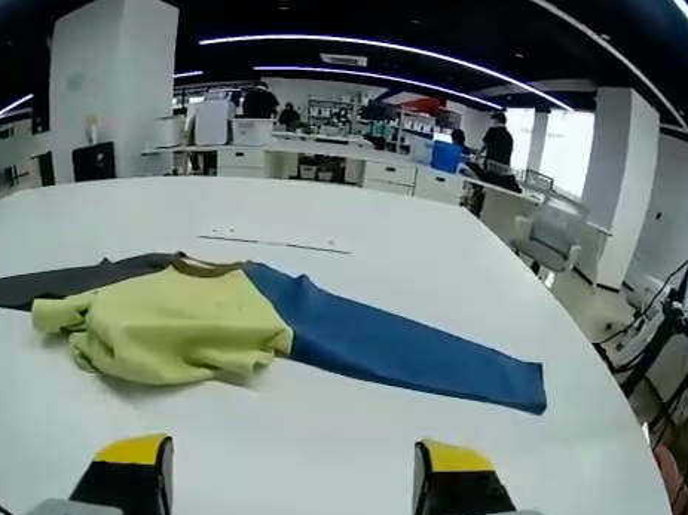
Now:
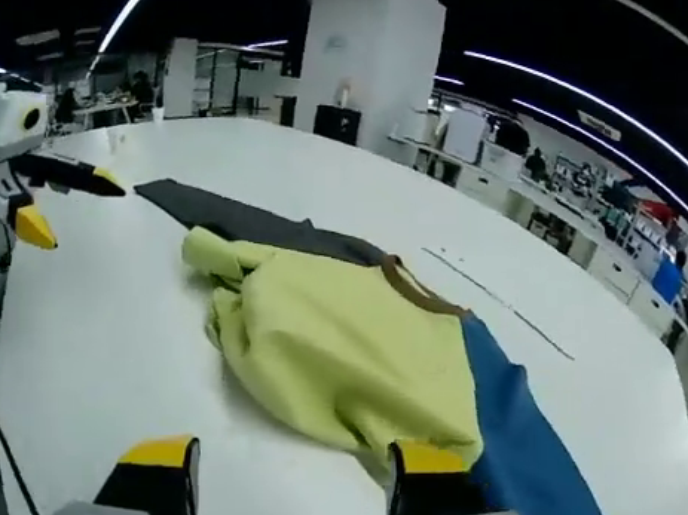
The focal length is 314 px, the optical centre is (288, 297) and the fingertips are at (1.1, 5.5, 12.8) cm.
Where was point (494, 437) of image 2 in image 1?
[299, 322]
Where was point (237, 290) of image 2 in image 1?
[83, 329]
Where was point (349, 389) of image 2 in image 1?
[186, 341]
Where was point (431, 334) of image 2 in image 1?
[225, 288]
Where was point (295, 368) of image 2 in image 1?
[148, 348]
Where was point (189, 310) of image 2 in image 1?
[58, 359]
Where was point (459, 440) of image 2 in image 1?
[274, 333]
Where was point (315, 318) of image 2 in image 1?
[144, 316]
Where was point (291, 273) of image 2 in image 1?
[114, 299]
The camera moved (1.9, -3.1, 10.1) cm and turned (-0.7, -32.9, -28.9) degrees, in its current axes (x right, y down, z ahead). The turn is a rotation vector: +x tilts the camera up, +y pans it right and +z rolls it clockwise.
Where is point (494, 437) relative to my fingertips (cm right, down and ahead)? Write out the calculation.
In image 1: (299, 322)
Lens distortion: too large to triangulate
Depth by eye ≈ 18.8 cm
Right of the camera ≈ 16.0 cm
Down from the camera ≈ 10.8 cm
From the fingertips = (right, down, depth) - fingertips = (16.0, 10.8, 18.8) - (1.1, 5.5, 12.8) = (14.9, 5.3, 6.0) cm
Is that point where the fingertips would close? no
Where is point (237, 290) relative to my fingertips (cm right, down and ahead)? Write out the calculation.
In image 1: (83, 329)
Lens distortion: too large to triangulate
Depth by eye ≈ 29.7 cm
Right of the camera = (x - centre x) × depth / focal length = (237 - 288) × 29.7 / 314 = -4.8 cm
Down from the camera = (y - centre y) × depth / focal length = (290 - 297) × 29.7 / 314 = -0.7 cm
From the fingertips = (right, down, depth) - fingertips = (-4.8, -0.7, 29.7) - (1.1, 5.5, 12.8) = (-5.9, -6.2, 16.9) cm
Is that point where the fingertips would close? no
